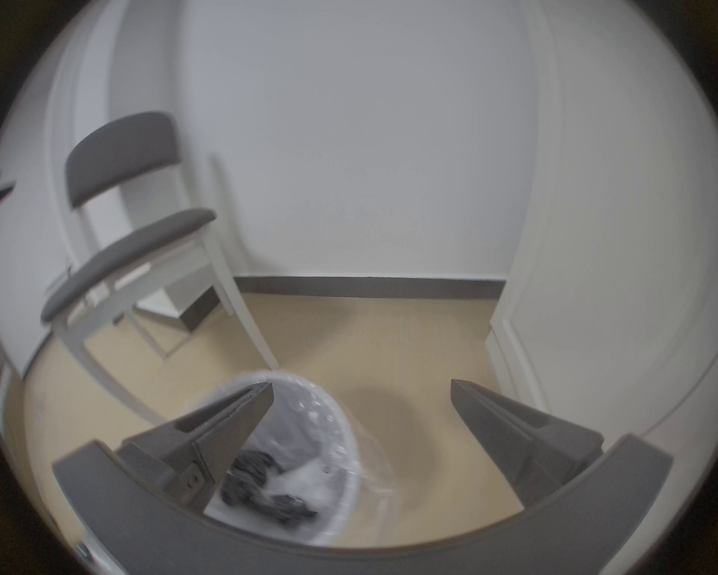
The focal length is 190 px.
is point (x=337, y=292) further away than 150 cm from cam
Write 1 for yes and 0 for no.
0
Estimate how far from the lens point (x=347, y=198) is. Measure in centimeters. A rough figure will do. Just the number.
55
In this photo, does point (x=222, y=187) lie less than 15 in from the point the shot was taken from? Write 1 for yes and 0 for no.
0
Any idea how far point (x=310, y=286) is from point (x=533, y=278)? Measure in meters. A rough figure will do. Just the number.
0.70
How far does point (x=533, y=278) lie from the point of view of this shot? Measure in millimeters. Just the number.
293
